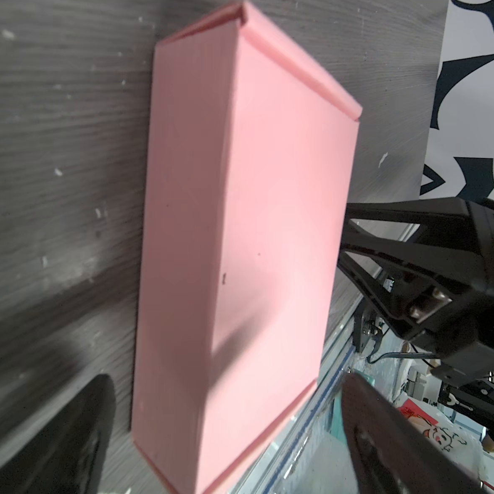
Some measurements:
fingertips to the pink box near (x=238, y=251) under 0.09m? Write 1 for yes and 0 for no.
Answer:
1
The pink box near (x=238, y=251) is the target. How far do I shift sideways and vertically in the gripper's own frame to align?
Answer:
right by 0.005m, up by 0.041m
